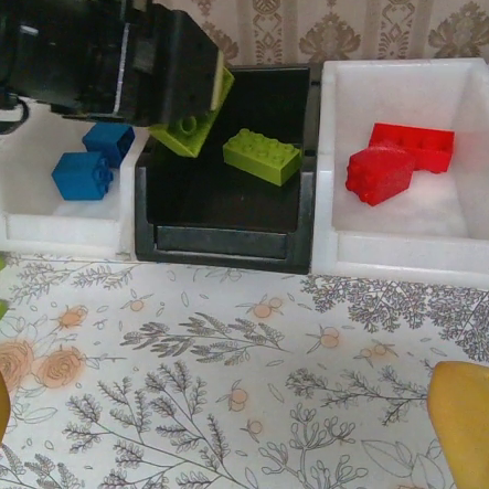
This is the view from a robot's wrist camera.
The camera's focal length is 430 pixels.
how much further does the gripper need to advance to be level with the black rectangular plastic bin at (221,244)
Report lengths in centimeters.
18.7 cm along the approach axis.
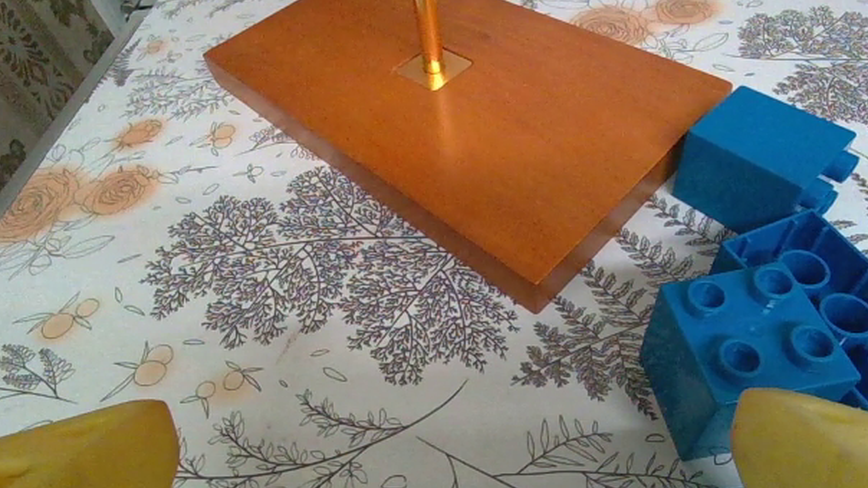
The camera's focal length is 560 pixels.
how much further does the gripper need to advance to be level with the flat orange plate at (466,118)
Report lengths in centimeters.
14.6 cm along the approach axis.
